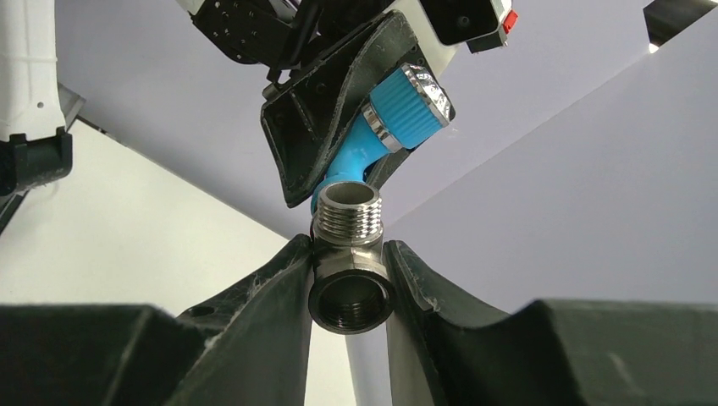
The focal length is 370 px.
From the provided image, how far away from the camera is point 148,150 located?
29.77 inches

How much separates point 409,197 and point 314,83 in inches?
32.35

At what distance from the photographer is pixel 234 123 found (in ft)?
2.465

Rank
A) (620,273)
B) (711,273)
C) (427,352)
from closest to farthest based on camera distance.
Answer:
(427,352) < (711,273) < (620,273)

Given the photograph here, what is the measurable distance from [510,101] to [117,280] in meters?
0.843

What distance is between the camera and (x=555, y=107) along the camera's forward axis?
875mm

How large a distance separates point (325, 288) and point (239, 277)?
67.2 centimetres

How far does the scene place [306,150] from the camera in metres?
0.185

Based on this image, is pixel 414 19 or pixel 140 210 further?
pixel 140 210

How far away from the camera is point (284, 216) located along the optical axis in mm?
969

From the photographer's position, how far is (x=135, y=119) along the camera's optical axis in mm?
703

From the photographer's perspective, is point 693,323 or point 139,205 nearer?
point 693,323

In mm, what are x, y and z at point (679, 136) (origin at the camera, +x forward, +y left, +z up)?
(691, -619, 124)

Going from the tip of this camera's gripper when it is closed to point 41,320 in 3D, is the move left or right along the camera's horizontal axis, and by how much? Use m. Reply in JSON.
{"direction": "left", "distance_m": 0.026}

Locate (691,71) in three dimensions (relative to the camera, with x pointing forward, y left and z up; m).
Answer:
(0.733, -0.680, 0.264)

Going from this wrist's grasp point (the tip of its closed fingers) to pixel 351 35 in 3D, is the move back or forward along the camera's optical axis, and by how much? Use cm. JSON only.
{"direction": "forward", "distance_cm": 5.8}

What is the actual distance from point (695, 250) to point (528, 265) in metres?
0.262

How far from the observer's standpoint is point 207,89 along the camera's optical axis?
689mm

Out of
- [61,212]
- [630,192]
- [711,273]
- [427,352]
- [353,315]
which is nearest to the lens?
[427,352]

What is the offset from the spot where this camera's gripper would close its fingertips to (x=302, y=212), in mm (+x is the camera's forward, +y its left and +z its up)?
(823, 139, -12)

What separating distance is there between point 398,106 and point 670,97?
33.56 inches

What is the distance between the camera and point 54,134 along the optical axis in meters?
0.401

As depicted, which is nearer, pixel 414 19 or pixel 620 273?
pixel 414 19

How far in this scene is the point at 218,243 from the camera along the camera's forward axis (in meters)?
0.735

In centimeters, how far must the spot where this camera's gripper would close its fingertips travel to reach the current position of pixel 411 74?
8.8

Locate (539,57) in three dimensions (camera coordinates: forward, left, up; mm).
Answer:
(771, -391, 307)

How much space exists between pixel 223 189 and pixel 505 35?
0.763m
